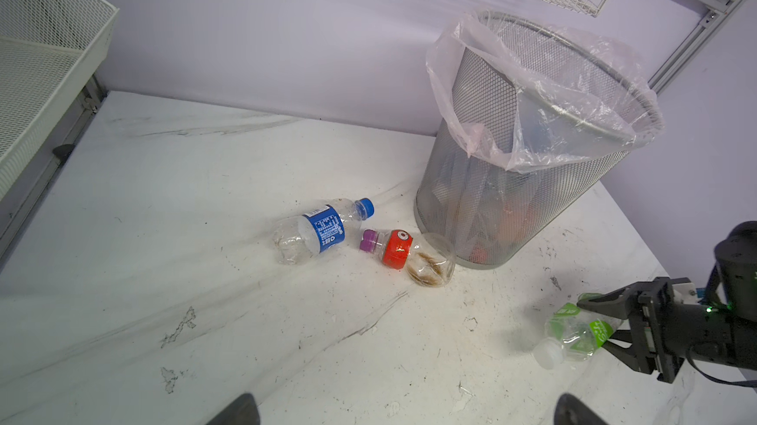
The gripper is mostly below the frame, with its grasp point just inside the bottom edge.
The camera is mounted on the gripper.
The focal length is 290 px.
**How far must I push the gripper forward so the fingertips line up with the white cap, in centimetres? Tell me briefly.**
21.6 cm along the approach axis.

**Which way must you shift to be aligned with the white cap: left or right? Tell me briefly.**
right

